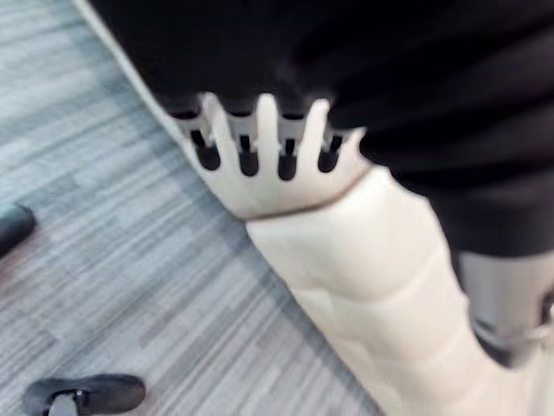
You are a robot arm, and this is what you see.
[INFO] the point at (213, 281) vs the point at (128, 301) farther: point at (213, 281)
[INFO] distance from camera to the point at (202, 178) (cm): 61.6
[INFO] the point at (265, 120) depth (cm): 32.7
[INFO] more distant: the point at (165, 393) or the point at (230, 24): point at (165, 393)
[INFO] the point at (184, 305) depth estimate (cm): 57.7
